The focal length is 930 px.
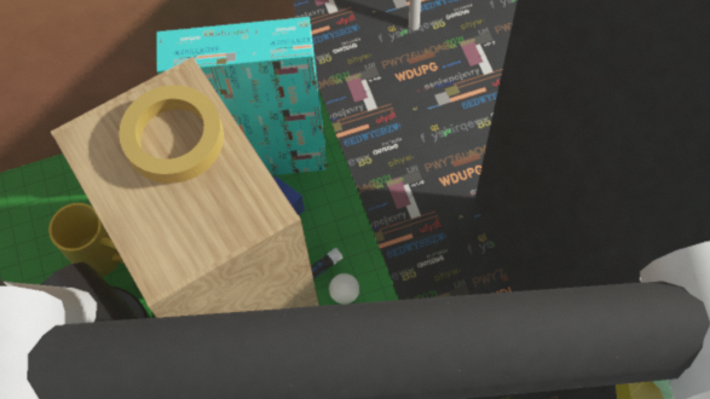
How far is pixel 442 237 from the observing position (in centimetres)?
219.1

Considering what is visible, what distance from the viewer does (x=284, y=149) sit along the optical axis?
1.34m

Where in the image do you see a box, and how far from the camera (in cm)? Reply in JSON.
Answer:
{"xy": [260, 85], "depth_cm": 117.9}

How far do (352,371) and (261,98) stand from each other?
644mm

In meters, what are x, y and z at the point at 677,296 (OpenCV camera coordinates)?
(0.238, 0.072, 0.682)

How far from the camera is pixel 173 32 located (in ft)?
3.77

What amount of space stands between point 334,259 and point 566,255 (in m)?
0.53

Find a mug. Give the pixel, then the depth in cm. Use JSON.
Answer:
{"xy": [79, 232], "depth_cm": 135.3}

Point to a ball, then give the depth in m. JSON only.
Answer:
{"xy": [344, 288], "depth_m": 1.293}

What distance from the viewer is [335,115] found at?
233.6 centimetres

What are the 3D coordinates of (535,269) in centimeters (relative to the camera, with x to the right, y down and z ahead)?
(37.0, 14.3, 190.0)

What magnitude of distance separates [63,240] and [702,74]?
873 mm

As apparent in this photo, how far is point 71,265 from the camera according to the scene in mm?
1222

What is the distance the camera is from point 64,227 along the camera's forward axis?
1.31 metres

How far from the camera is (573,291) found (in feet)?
2.24

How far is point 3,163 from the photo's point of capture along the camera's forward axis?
1672 mm
